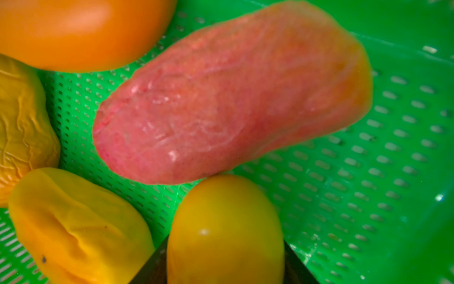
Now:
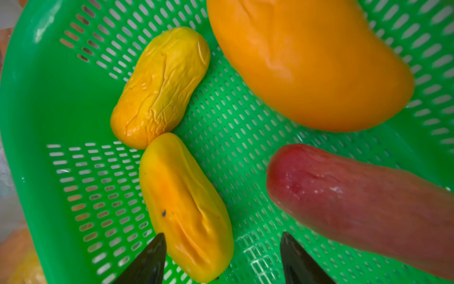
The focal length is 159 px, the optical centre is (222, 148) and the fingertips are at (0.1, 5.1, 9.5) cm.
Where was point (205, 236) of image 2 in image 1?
[84, 259]
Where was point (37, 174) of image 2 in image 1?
out of view
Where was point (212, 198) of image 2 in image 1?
[93, 210]
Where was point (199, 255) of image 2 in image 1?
[89, 282]
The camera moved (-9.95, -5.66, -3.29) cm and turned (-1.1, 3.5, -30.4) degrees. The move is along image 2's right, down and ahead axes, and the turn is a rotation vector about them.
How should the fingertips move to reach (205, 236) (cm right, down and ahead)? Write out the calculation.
Same point in image 1: (84, 259)
Lens distortion: small
Without the rotation = (84, 259) rotated by (1.1, -3.5, 30.4) degrees = (28, 170)
Disparity in x = 28 - 205 = -177 px
Pixels from centre = 28 - 222 = -194 px
Depth = (focal length · move right - pixels from centre · move ahead) / disparity = (159 · (-9.95) - (-194) · (-3.29)) / (-177) = (-1582.05 - 638.26) / (-177) = -2220.31 / (-177) = 12.5 cm
Right of the camera ≈ -1.4 cm
Down from the camera ≈ 6.4 cm
From the fingertips = (right, down, depth) - fingertips = (-1.4, 6.4, 12.5) - (0.1, 5.1, 9.5) = (-1.5, 1.3, 3.0) cm
Between the fingers? no
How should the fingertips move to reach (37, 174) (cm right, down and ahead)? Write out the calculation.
Same point in image 1: out of view, so can't triangulate
Depth by eye ≈ 11.5 cm
Right of the camera ≈ -13.5 cm
Down from the camera ≈ 1.7 cm
From the fingertips = (right, down, depth) - fingertips = (-13.5, 1.7, 11.5) - (0.1, 5.1, 9.5) = (-13.6, -3.4, 2.0) cm
Between the fingers? no
